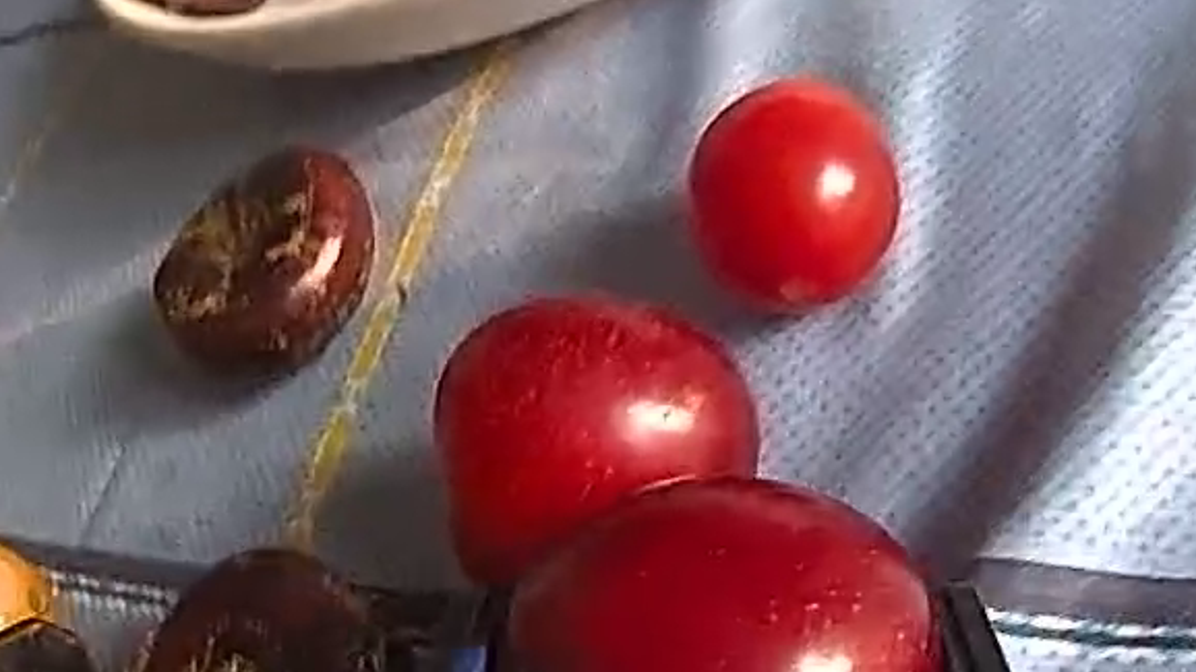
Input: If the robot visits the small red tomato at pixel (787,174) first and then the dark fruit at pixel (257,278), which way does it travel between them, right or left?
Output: Left.
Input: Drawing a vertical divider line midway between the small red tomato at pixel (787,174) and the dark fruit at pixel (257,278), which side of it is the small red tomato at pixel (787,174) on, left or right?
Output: Right.
